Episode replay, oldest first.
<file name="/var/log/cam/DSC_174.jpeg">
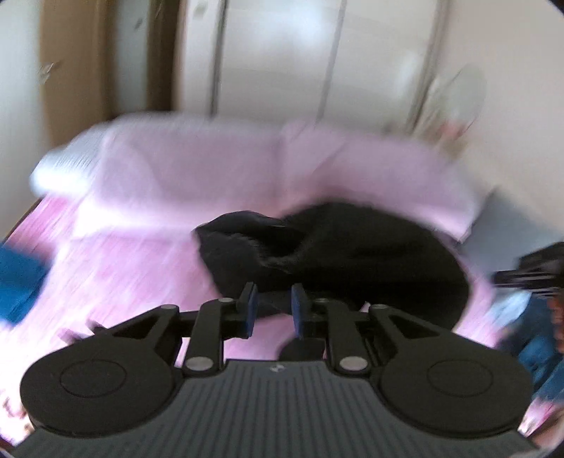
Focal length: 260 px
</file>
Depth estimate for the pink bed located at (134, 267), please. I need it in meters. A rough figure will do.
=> 0.7m.
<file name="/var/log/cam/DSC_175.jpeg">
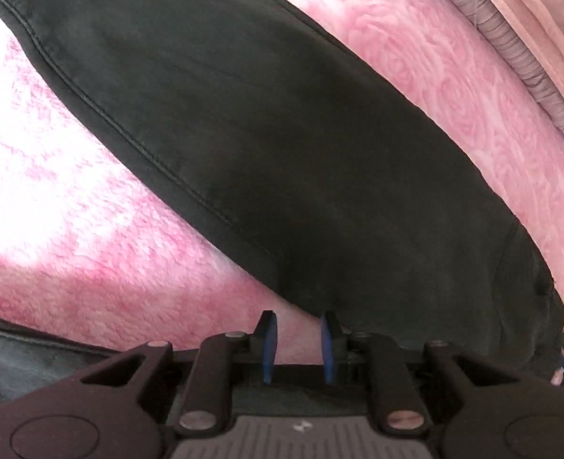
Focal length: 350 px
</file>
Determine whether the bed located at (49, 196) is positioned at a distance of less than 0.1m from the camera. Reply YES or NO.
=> NO.
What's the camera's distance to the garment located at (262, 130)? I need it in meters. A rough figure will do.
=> 0.2m.
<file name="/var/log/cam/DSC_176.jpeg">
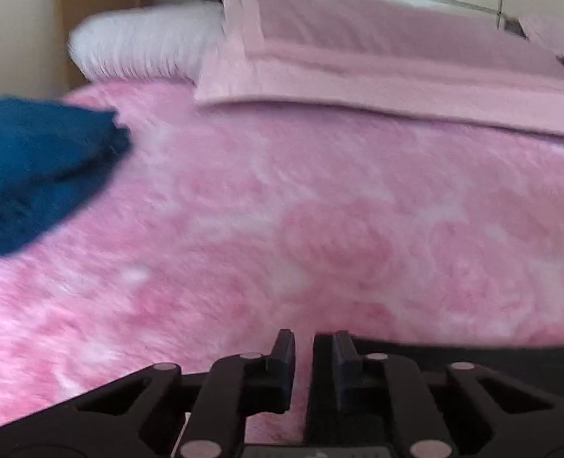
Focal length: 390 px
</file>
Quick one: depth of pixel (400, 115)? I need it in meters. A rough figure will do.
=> 0.6m.
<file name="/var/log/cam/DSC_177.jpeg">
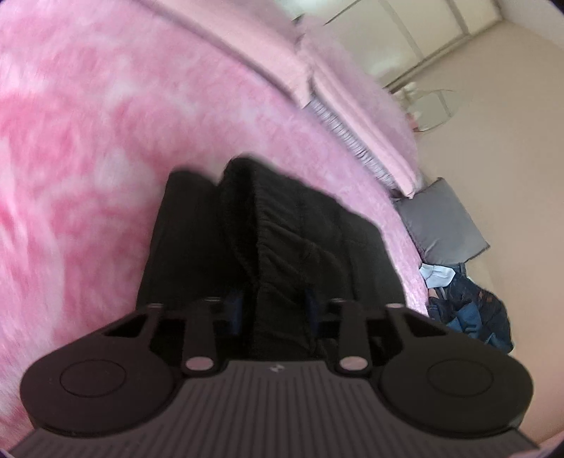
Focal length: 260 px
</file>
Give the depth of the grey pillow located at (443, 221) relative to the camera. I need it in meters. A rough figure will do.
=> 1.0m.
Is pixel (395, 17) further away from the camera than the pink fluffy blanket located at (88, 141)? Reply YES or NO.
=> YES.
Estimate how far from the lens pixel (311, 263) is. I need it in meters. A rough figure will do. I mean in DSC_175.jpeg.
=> 0.2m.
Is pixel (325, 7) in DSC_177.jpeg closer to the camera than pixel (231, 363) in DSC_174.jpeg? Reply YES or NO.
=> NO.
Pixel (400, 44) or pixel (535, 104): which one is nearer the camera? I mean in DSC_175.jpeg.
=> Pixel (400, 44).
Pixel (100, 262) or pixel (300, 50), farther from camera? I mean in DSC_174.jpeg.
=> Pixel (300, 50).
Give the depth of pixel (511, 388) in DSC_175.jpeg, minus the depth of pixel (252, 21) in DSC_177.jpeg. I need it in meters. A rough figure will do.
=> -0.4m.
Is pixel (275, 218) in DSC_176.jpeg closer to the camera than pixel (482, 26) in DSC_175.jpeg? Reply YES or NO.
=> YES.
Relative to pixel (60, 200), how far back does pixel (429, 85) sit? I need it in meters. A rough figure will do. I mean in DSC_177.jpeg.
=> 1.7m.
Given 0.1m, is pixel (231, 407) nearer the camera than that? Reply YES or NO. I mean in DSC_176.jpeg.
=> YES.
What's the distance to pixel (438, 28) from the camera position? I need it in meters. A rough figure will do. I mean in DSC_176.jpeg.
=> 0.6m.
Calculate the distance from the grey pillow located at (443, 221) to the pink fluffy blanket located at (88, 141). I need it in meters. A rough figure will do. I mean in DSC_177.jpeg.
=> 1.2m.
